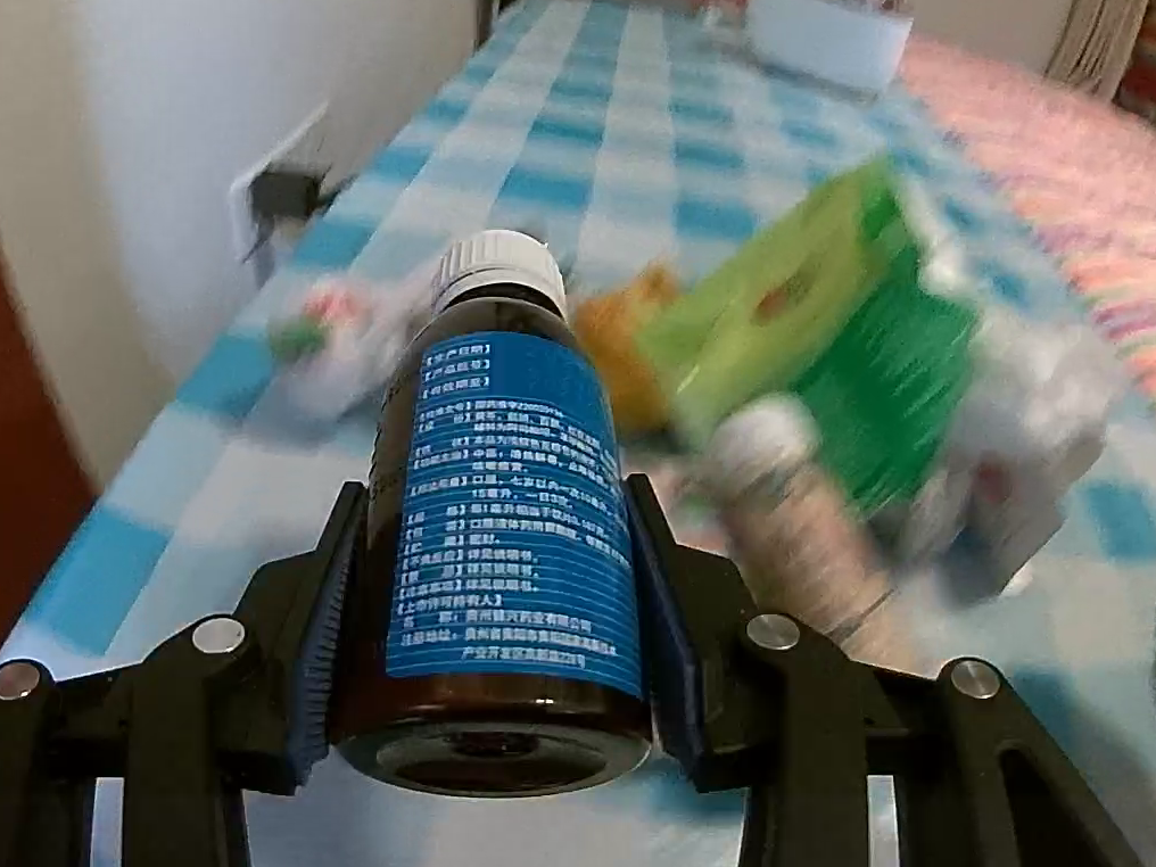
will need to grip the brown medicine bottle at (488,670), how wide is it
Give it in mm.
I'd estimate 37 millimetres.
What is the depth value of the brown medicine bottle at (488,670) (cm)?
It's roughly 7.2 centimetres from the lens.
